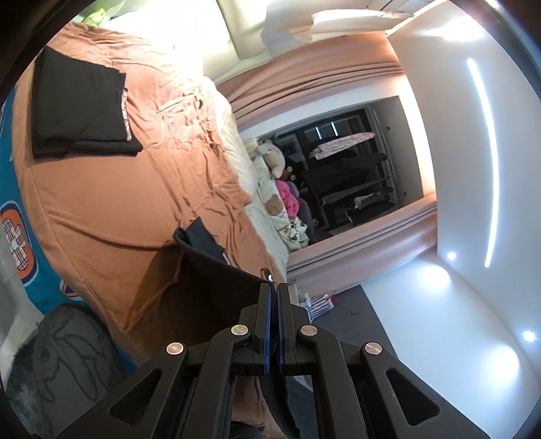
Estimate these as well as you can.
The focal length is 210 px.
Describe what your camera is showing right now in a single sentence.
A fisheye view of a bedroom shows a bed with a rumpled orange-brown cover, a dark folded cloth and soft toys on it, pinkish-beige curtains, lit white walls and ceiling, and dark gripper parts at the bottom.

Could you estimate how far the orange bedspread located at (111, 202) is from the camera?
The camera is separated from the orange bedspread located at (111, 202) by 12.5 in.

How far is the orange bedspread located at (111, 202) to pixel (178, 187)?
The orange bedspread located at (111, 202) and pixel (178, 187) sit about 12.4 in from each other.

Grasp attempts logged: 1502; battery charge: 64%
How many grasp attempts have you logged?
You have logged 1502 grasp attempts.

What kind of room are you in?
You are in a bedroom.

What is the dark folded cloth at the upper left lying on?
It is lying on the orange-brown bed cover.

